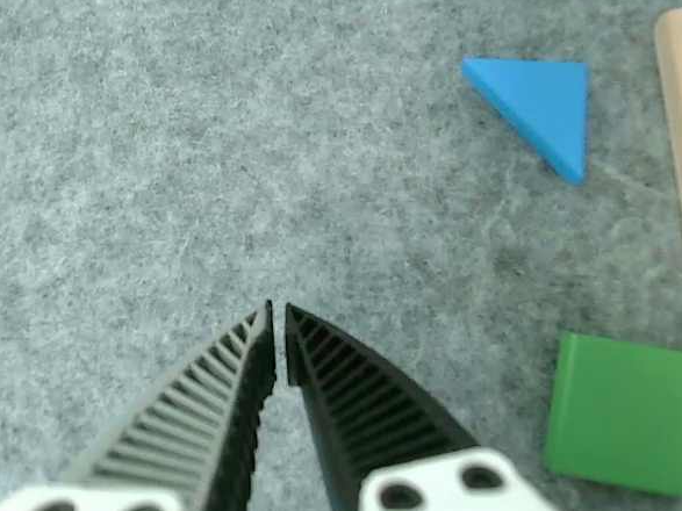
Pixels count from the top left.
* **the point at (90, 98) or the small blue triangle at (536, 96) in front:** small blue triangle at (536, 96)
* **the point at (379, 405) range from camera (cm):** 9.4
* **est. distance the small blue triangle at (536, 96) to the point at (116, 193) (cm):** 13.3
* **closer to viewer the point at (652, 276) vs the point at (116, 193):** point at (652, 276)
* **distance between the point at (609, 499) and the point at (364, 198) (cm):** 10.5
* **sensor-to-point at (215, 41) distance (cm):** 17.7
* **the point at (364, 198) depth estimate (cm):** 16.1
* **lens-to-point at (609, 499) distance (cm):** 13.9
